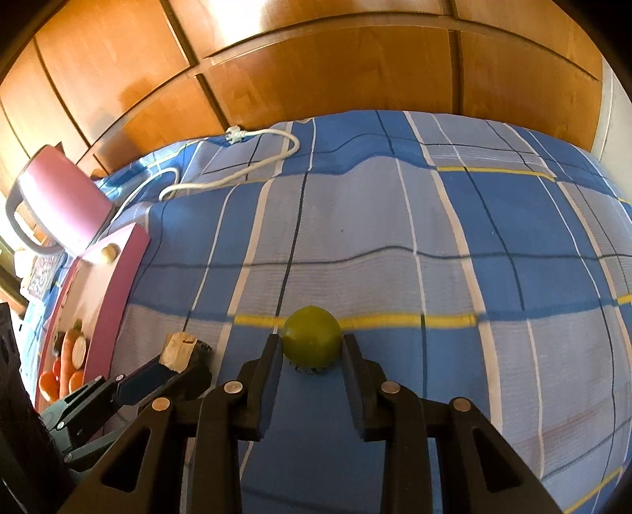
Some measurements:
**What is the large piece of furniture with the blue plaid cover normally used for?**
Sleeping or resting

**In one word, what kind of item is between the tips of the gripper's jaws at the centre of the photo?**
Fruit

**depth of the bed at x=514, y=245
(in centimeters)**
13.6 cm

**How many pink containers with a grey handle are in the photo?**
There is one pink container with a grey handle.

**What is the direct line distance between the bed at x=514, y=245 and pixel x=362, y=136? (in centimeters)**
18.7 cm

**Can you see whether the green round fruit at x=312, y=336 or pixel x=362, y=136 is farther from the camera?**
pixel x=362, y=136

